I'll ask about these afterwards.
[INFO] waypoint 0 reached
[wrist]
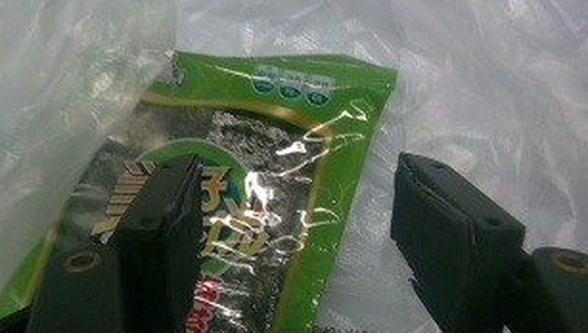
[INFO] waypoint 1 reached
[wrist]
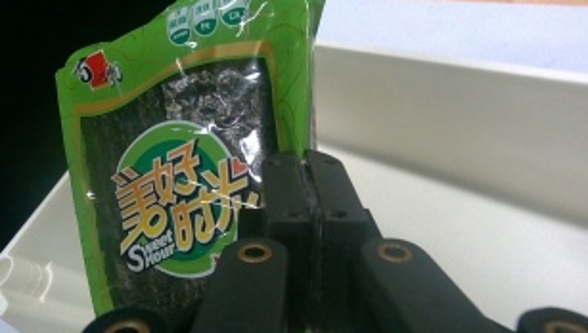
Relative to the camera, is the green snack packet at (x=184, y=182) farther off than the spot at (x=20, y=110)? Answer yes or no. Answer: No
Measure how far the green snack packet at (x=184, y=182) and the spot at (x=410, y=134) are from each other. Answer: Roughly 13.2 centimeters in a straight line.
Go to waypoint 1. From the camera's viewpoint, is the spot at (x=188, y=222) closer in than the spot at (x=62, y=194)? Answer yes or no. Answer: Yes
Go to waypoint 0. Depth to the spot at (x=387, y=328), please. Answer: I'd say 13.6 centimeters.
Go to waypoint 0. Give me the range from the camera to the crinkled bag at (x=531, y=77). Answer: It's 14.5 centimeters away.
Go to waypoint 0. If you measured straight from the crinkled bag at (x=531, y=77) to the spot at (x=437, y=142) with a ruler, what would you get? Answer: That's roughly 3.6 centimeters.
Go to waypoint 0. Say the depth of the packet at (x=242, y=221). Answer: About 13.6 centimeters from the camera.
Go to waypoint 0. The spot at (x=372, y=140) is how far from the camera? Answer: It's 15.7 centimeters away.
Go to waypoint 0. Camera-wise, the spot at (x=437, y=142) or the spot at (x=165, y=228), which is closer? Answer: The spot at (x=165, y=228) sits closer.
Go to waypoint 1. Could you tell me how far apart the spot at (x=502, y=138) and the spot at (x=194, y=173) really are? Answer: The distance is about 13.3 centimeters.
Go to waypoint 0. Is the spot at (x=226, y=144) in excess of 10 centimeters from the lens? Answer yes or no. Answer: Yes
